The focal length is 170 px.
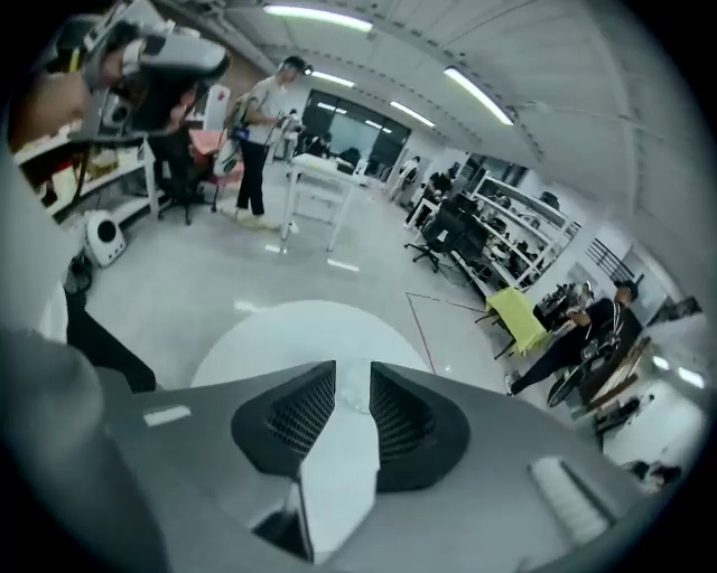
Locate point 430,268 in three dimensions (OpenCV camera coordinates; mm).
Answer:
(1224, -248, 2648)

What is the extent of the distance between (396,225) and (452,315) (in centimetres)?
230.2

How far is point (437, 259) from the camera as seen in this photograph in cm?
282.4

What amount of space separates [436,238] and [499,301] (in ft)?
3.941

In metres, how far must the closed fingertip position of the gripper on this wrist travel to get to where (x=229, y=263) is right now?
1.589

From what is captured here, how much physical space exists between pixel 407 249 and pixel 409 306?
139.6 centimetres

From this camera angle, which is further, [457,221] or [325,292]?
[457,221]

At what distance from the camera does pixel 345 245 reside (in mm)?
2113

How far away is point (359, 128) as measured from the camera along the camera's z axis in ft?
14.070

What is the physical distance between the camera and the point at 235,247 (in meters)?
1.399

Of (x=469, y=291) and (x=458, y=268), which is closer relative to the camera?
(x=469, y=291)

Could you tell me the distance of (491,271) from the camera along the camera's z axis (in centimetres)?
276.5

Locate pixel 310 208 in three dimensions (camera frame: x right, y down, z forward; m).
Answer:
(-0.724, -1.193, 2.542)

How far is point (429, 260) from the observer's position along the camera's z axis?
286.2 centimetres

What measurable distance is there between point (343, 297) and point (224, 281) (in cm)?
98.6

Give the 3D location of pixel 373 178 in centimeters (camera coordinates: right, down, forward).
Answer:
(62.0, -372.8, 546.3)

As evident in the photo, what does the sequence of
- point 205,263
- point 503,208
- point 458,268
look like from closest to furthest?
1. point 205,263
2. point 503,208
3. point 458,268

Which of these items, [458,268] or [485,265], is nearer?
[485,265]

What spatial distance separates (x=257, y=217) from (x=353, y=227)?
140.4 centimetres

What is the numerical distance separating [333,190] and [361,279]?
944 mm

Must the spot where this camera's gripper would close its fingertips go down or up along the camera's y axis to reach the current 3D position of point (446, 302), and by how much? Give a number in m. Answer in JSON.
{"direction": "down", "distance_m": 0.206}

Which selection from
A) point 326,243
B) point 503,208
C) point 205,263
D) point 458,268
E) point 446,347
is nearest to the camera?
point 205,263

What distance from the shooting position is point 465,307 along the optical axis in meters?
2.208

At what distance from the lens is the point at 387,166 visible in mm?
5194

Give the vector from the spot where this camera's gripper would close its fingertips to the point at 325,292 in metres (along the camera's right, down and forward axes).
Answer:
(-0.258, 0.029, 1.336)

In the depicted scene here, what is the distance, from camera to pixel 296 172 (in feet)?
4.239

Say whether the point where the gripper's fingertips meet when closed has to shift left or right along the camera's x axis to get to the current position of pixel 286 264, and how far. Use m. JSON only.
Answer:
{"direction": "left", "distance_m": 0.638}
